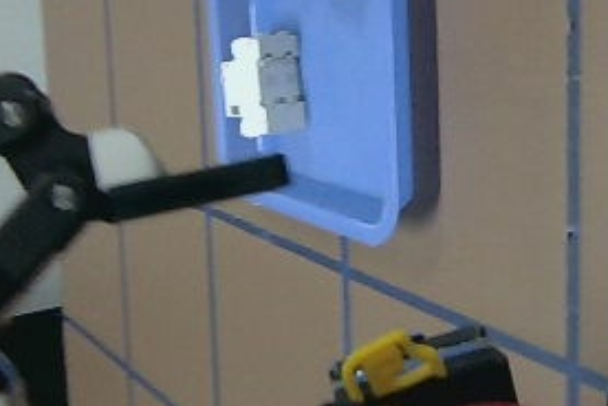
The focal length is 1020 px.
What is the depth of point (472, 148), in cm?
62.0
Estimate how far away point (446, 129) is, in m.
0.638
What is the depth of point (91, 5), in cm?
110.9
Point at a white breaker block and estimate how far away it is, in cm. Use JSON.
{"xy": [263, 93], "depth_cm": 76.2}
